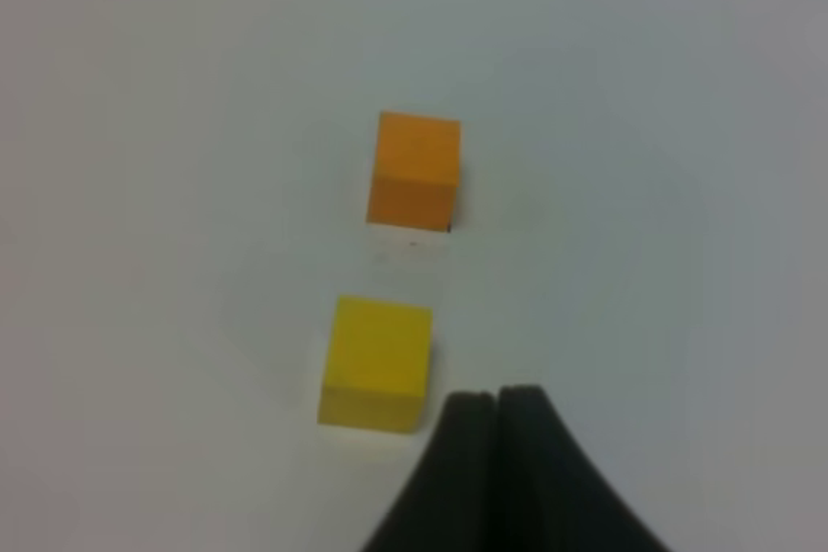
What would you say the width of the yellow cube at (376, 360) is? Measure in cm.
4.2 cm
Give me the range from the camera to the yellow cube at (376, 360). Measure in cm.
35.8 cm
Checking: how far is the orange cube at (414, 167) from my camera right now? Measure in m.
0.417 m
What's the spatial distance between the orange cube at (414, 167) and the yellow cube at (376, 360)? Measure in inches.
4.0 in
